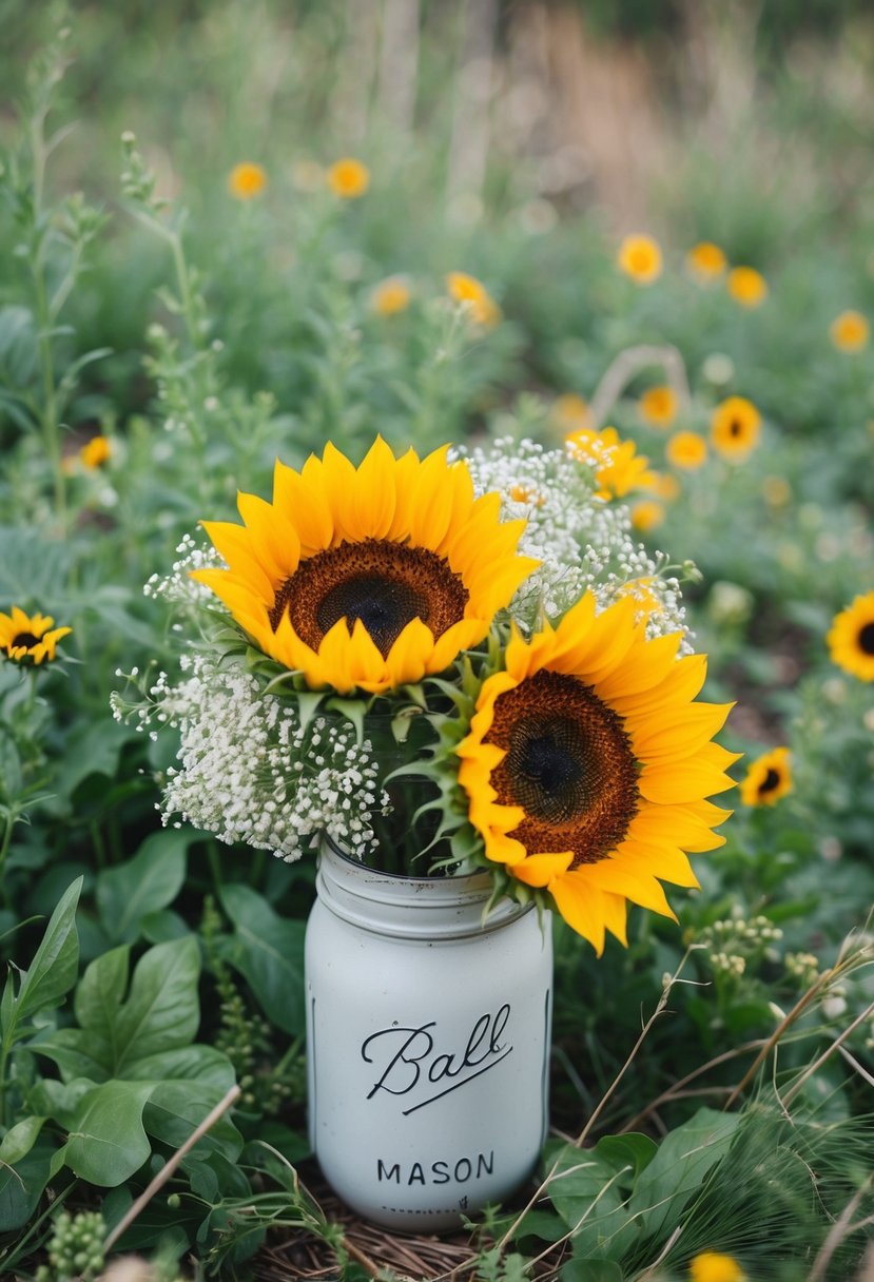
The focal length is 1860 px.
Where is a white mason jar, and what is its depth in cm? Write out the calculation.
Location: (426, 1043)
Edge pixels: (410, 877), (438, 1227)
Size in the image = sqrt((438 - 410)^2 + (1227 - 877)^2) = 351 px
Physical size ≈ 15.8 cm
Depth = focal length * physical size / size in the image = 1860 * 15.8 / 351 = 83.7 cm
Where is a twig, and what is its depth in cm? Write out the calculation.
Location: (170, 1168)
Edge pixels: (104, 1253), (237, 1086)
Size in the image = sqrt((237 - 104)^2 + (1253 - 1086)^2) = 213 px
Physical size ≈ 8.7 cm
Depth = focal length * physical size / size in the image = 1860 * 8.7 / 213 = 76.0 cm
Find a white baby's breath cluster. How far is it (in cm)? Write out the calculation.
Location: (263, 764)
Edge pixels: (150, 693), (373, 838)
Size in the image = sqrt((373 - 150)^2 + (838 - 693)^2) = 266 px
Physical size ≈ 11.4 cm
Depth = focal length * physical size / size in the image = 1860 * 11.4 / 266 = 79.7 cm
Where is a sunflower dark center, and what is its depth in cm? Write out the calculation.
Location: (564, 765)
Edge pixels: (533, 676), (595, 860)
Size in the image = sqrt((595 - 533)^2 + (860 - 676)^2) = 194 px
Physical size ≈ 8.2 cm
Depth = focal length * physical size / size in the image = 1860 * 8.2 / 194 = 78.6 cm
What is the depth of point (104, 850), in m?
1.060
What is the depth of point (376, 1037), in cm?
82.8
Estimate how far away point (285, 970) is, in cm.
94.7
